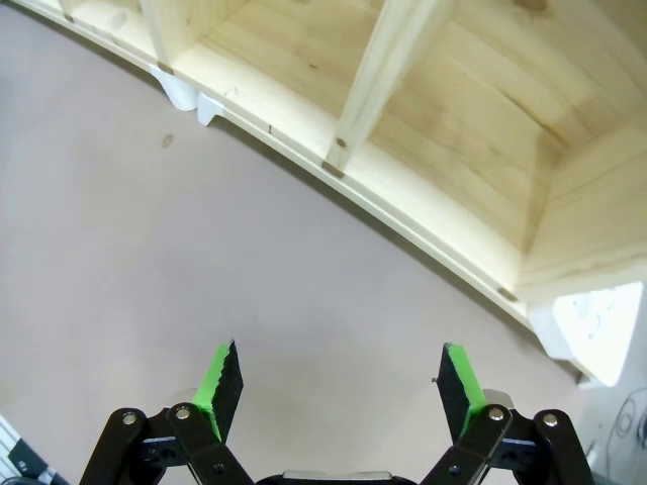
(1) Need depth of the spot at x=416, y=109 from the camera.
Solution: 12.5 inches
(2) How far away does the spot at x=548, y=275 sit from the point where this was shot?
Solution: 10.2 inches
(3) nearer the camera? the spot at x=167, y=80 or the spot at x=157, y=41
Solution: the spot at x=157, y=41
(4) What is the Euclidean distance between the spot at x=73, y=431 and the spot at x=367, y=22?
Solution: 20.0 inches
(5) which of the spot at x=73, y=431 and the spot at x=367, y=22 does the camera see from farther away
Solution: the spot at x=367, y=22
